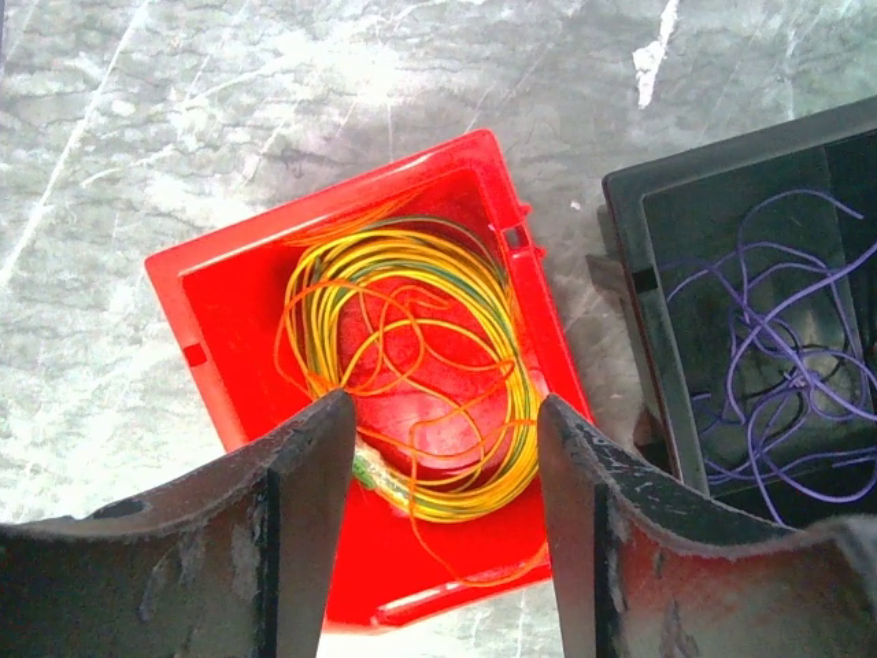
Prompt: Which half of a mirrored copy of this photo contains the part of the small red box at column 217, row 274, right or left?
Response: right

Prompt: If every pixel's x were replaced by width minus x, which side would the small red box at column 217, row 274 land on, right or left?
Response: right

